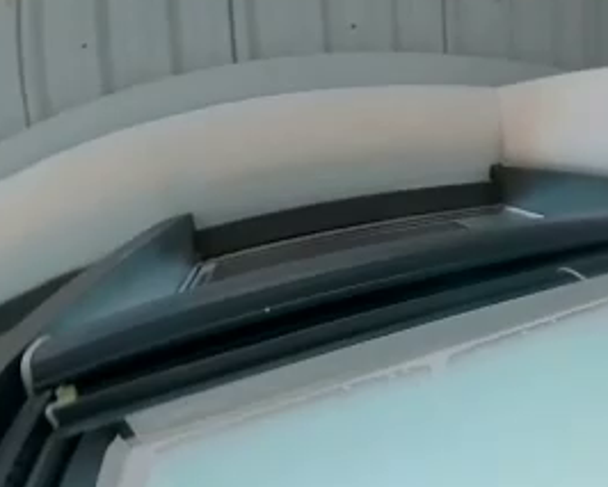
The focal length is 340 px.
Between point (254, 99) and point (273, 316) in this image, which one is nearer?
point (273, 316)

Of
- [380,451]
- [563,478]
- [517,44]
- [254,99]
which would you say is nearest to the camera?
[563,478]

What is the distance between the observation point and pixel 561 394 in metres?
0.20

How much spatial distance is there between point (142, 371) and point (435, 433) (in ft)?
0.70

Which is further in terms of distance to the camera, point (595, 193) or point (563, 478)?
point (595, 193)

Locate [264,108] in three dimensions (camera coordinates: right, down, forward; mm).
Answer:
(-114, -346, 967)

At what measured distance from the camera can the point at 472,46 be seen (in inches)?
48.17

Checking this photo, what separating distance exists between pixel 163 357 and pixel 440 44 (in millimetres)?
1399

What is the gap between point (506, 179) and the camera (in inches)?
37.59

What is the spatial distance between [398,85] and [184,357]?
0.96 m

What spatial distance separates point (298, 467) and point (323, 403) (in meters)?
0.07

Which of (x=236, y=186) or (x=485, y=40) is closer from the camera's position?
(x=236, y=186)

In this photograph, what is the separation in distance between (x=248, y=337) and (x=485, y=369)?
0.20m

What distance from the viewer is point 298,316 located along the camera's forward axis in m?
0.25

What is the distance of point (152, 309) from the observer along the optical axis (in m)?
0.28

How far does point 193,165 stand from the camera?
3.209 ft

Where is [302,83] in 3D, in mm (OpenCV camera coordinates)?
(-25, -457, 1051)

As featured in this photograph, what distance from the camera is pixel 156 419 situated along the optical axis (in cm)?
27.9

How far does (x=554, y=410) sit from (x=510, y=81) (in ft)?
4.11

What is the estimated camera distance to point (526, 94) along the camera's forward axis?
0.84 meters

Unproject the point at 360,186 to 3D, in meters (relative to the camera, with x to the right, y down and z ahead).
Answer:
(0.151, -0.164, 1.016)

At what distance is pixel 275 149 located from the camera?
38.83 inches

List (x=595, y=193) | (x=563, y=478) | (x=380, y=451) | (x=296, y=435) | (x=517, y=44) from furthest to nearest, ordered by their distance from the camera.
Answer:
(x=517, y=44)
(x=595, y=193)
(x=296, y=435)
(x=380, y=451)
(x=563, y=478)
